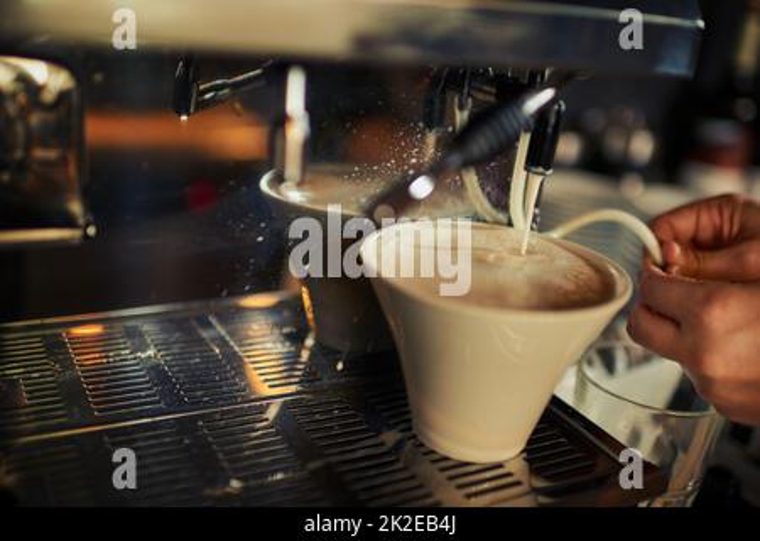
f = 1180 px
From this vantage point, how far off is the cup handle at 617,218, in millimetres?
488
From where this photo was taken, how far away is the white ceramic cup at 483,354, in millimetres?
447
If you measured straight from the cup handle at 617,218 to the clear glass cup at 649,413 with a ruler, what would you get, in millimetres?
92
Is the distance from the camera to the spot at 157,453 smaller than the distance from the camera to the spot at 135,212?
Yes.
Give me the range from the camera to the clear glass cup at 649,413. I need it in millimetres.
520
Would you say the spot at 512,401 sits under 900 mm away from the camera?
Yes.
